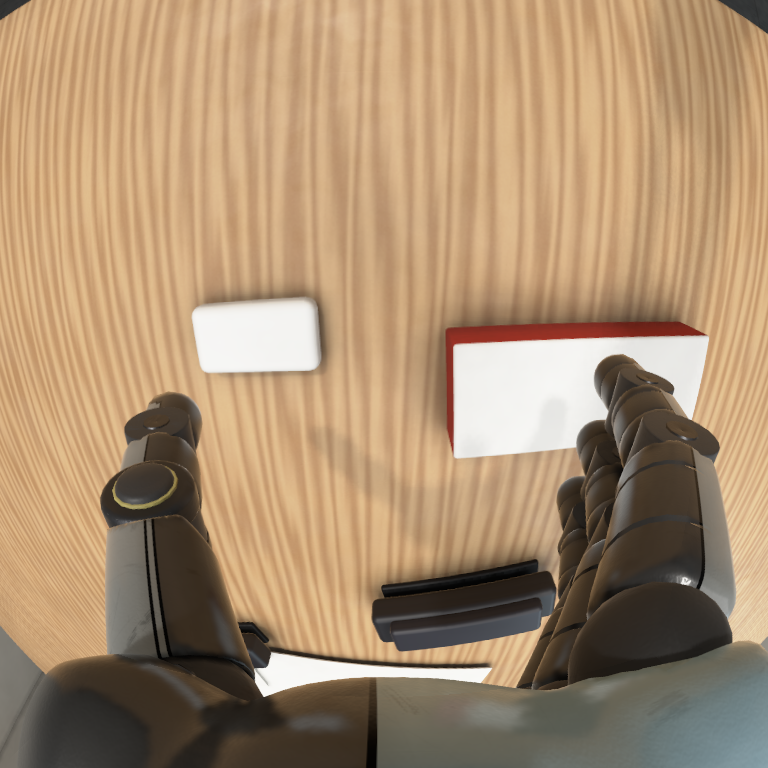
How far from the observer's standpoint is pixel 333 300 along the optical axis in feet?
0.96

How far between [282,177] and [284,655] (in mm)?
597

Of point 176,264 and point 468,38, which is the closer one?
point 468,38

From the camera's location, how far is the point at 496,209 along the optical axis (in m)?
0.26

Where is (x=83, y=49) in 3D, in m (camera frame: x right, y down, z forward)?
(-0.274, -0.305, 0.194)

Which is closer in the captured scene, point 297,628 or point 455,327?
point 455,327

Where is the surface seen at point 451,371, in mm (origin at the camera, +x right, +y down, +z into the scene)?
(47, -9, 274)

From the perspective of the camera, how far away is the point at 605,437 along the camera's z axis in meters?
0.14

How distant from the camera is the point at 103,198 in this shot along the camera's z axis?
256 millimetres

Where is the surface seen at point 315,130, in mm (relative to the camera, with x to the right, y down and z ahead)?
(-49, -180, 241)

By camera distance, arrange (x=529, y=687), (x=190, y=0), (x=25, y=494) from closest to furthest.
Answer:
1. (x=529, y=687)
2. (x=190, y=0)
3. (x=25, y=494)

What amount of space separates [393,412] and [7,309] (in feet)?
1.43

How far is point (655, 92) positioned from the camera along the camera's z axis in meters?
0.21

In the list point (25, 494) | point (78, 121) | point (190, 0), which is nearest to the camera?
point (190, 0)

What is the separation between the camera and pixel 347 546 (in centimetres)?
39.0

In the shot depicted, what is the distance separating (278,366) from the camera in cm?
29.0

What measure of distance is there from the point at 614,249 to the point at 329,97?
0.24 m

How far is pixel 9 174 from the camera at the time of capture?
9.29 inches

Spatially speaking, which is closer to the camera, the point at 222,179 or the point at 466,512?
the point at 222,179

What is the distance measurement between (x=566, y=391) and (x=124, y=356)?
0.37m

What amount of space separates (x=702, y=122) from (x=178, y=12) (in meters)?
0.45

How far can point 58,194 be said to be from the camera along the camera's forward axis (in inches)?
9.86

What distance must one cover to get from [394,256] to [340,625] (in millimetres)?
449
